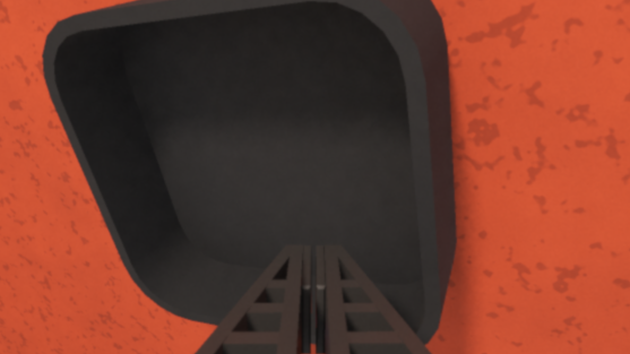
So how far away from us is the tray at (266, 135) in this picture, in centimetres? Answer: ~14.7 centimetres
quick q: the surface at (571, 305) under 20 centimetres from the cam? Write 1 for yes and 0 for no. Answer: 1
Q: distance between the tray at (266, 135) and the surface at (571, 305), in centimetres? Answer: ~10.6 centimetres
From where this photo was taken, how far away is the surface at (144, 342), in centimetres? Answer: ~24.4 centimetres
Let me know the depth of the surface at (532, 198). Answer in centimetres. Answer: ~12.6 centimetres
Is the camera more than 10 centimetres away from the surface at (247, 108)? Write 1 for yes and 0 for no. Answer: 1
